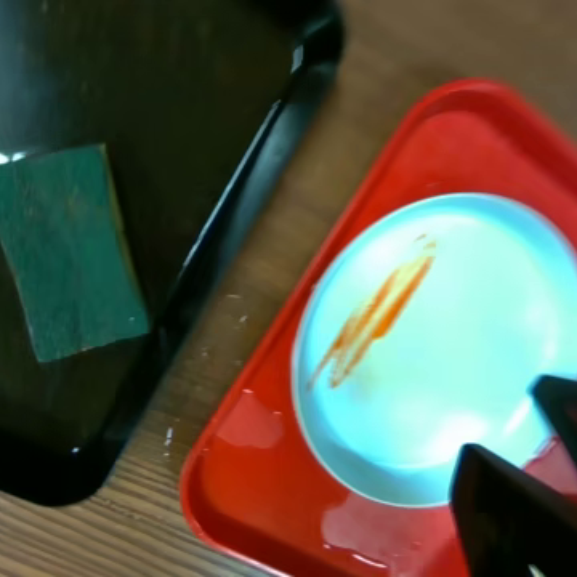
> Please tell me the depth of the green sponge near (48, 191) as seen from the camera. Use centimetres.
22.6 centimetres.
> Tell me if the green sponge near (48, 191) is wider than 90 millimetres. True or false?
False.
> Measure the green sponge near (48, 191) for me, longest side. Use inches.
3.5 inches.
